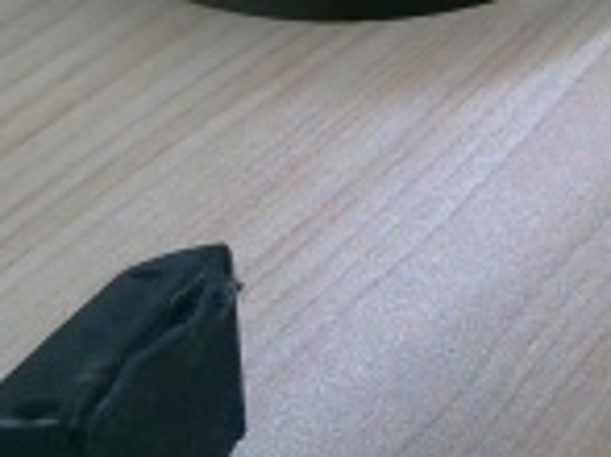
When you look at this picture and think about how far things are from the camera, which would you say is nearer, the spot at pixel <608, 384> or the spot at pixel <450, 6>? Answer: The spot at pixel <608, 384>
When you look at this picture and think about how far things are from the camera, which would you say is nearer, the spot at pixel <529, 60> or the spot at pixel <534, 280>? Answer: The spot at pixel <534, 280>
When you look at this picture and think about how far things are from the camera, which would you say is nearer, the spot at pixel <505, 405> or the spot at pixel <197, 172>? Answer: The spot at pixel <505, 405>
Measure how far the spot at pixel <247, 301> and the spot at pixel <534, 280> are from each other. Answer: About 4.4 centimetres
need distance the spot at pixel <450, 6> to the spot at pixel <608, 384> Answer: About 8.1 centimetres
Tell me the distance from the viewpoint to the spot at pixel <247, 301>. Answer: About 14.0 centimetres
